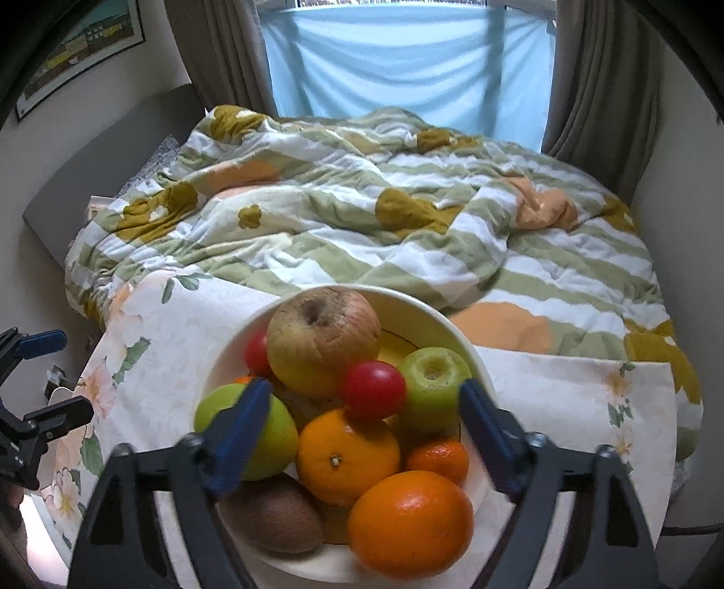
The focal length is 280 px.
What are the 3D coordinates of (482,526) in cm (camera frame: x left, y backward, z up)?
(-7.9, -13.0, -14.4)

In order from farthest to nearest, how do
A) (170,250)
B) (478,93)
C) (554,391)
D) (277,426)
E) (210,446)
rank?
(478,93), (170,250), (554,391), (277,426), (210,446)

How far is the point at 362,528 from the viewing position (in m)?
0.092

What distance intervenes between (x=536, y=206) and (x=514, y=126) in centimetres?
72.9

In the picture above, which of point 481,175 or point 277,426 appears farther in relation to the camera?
point 481,175

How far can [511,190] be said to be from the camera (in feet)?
1.762

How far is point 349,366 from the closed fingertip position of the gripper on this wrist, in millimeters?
21

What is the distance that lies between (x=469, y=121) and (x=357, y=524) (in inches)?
54.11

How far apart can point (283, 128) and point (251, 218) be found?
40.5cm

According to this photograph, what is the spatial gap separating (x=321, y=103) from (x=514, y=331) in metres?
1.374

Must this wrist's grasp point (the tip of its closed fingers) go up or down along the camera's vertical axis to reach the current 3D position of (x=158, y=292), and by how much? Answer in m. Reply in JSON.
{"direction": "up", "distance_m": 0.058}

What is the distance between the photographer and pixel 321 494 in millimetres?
121

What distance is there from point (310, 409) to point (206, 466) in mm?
124

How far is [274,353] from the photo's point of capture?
0.505 feet

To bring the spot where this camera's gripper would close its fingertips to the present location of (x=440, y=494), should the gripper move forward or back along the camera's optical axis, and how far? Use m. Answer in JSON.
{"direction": "back", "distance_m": 0.035}

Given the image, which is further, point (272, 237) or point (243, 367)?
point (272, 237)

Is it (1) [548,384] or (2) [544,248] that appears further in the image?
(2) [544,248]

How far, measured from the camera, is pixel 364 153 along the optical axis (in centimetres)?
73.6

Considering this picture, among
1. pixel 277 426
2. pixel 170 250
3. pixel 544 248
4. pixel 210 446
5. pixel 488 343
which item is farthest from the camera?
pixel 170 250

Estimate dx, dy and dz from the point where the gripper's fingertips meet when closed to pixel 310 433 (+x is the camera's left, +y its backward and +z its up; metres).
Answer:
(0.028, -0.004, -0.028)

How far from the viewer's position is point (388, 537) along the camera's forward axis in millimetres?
84

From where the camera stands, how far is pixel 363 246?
0.547 m

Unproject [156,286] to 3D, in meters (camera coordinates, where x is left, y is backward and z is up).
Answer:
(0.261, -0.281, 0.029)

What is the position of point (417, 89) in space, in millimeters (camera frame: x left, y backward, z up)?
(-244, -932, 975)

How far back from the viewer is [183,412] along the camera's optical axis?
0.626ft

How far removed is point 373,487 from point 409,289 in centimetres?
32.0

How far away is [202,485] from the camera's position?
0.171 ft
